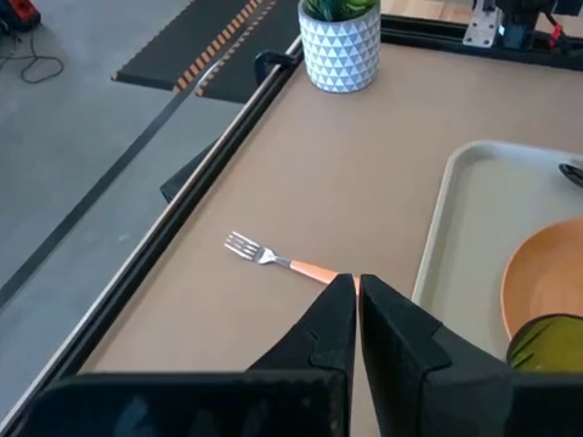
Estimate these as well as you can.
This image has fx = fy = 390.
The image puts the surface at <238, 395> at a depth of 3.5 centimetres.
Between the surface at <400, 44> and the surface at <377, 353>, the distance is 83.3 centimetres.
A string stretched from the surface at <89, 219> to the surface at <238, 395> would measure 229.2 centimetres.
